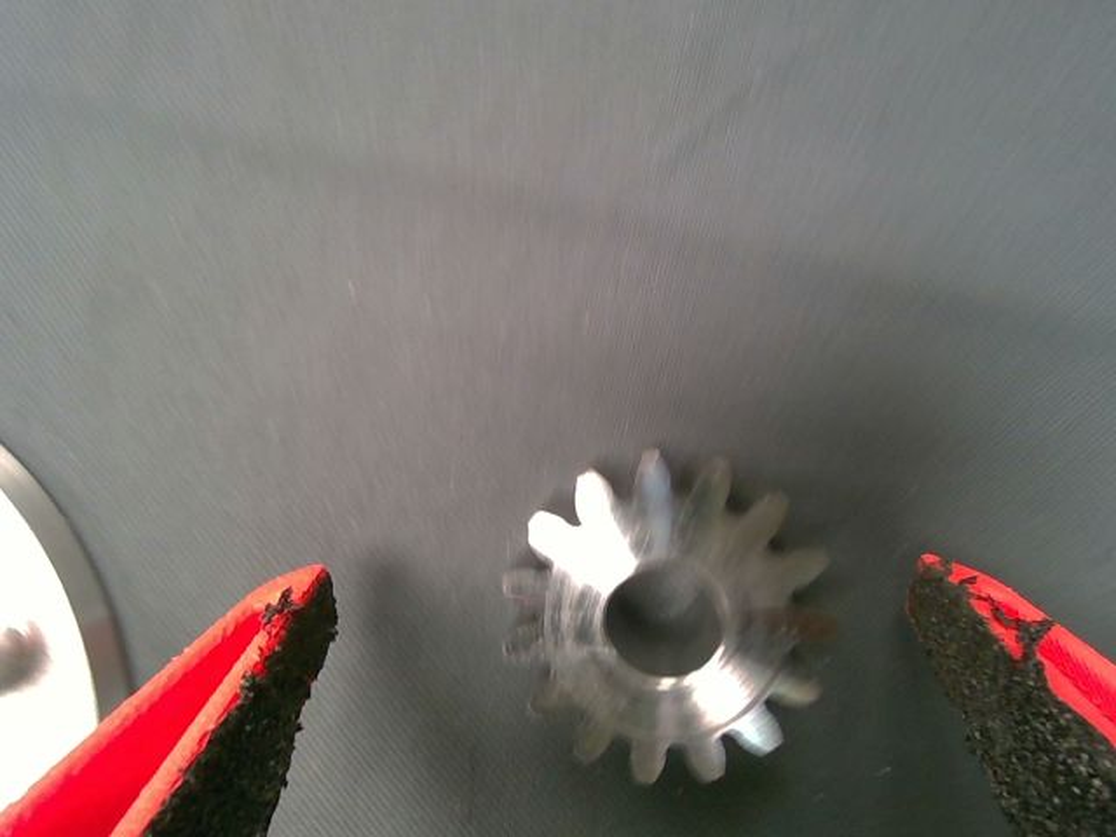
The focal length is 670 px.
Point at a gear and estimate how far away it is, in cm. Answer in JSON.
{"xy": [656, 626], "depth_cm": 10.1}
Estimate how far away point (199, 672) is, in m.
0.07
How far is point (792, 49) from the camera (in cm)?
10.8
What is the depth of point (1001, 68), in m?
0.11
